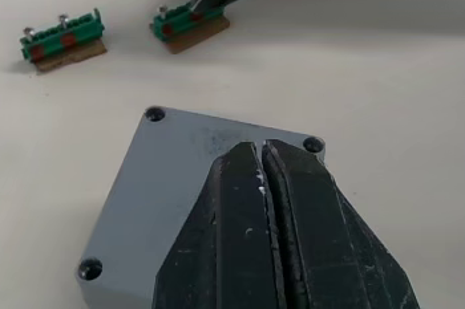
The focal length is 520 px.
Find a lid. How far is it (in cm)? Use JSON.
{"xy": [157, 199], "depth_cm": 17.6}
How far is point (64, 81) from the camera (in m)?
0.287
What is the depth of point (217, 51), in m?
0.302
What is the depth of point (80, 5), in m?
0.329
